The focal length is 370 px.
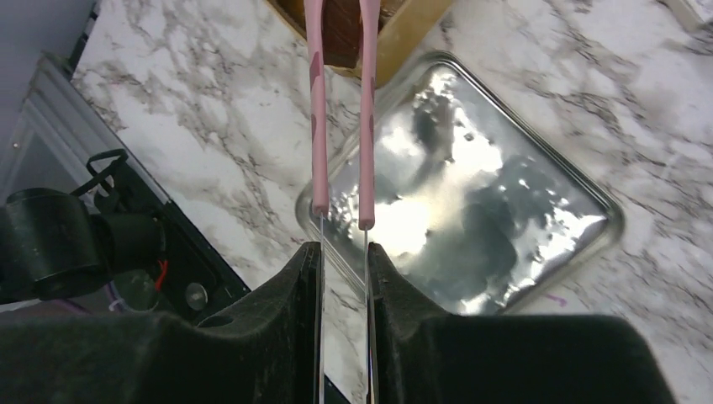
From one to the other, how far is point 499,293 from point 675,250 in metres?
0.11

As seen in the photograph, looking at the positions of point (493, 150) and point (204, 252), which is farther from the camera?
point (204, 252)

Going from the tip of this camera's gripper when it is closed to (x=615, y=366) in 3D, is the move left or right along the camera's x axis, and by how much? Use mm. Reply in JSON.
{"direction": "right", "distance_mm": 27}

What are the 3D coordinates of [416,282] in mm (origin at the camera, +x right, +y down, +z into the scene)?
(46, 63, 293)

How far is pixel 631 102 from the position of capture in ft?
0.76

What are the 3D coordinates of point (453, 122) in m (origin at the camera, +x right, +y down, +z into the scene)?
(0.072, -0.061, 0.275)

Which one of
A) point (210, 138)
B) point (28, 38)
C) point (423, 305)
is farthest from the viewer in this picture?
point (28, 38)

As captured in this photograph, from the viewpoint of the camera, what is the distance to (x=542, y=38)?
0.25 m

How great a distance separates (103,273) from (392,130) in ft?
0.91

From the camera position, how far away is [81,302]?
0.45m

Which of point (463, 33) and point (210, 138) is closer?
point (463, 33)

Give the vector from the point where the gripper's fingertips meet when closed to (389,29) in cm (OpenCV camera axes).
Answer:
(2.5, -13.2, 8.8)

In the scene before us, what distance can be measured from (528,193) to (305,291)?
0.699ft

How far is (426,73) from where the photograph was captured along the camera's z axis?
0.28 metres

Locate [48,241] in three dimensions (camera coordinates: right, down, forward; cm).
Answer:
(-24.1, 2.9, 28.0)

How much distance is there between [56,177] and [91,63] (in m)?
0.16

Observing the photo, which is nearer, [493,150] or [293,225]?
[493,150]

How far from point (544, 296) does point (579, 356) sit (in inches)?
10.25

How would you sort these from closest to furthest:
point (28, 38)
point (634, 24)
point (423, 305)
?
point (423, 305), point (634, 24), point (28, 38)

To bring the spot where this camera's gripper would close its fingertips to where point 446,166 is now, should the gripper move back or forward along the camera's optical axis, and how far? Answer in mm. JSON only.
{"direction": "forward", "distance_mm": 130}

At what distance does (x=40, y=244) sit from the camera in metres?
0.28

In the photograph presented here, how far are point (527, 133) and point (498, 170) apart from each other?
32 mm

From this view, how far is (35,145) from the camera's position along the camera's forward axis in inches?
19.10

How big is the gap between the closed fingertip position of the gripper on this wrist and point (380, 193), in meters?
0.16

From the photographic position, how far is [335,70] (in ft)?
1.00

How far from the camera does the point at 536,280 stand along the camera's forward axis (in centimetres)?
26.0

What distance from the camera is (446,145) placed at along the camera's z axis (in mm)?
278
